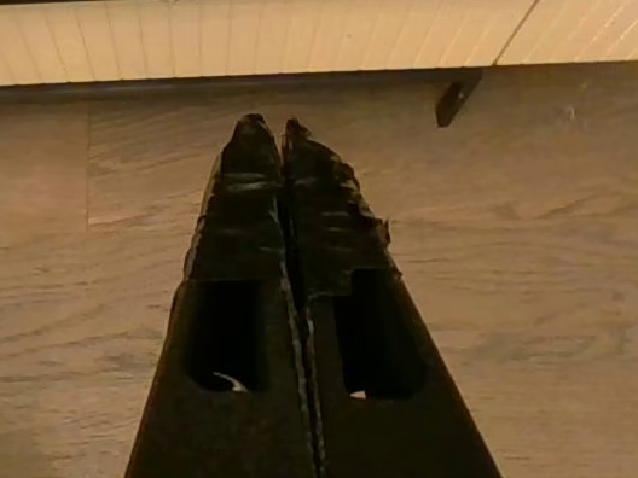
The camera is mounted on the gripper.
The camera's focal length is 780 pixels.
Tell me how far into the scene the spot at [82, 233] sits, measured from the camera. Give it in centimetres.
69.8 cm.
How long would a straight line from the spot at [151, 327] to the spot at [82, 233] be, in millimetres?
112 mm.
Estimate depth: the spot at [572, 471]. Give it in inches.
26.2 in.
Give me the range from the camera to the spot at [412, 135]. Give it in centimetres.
75.6 cm.
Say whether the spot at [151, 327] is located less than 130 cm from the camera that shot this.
Yes.
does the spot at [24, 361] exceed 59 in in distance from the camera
No.
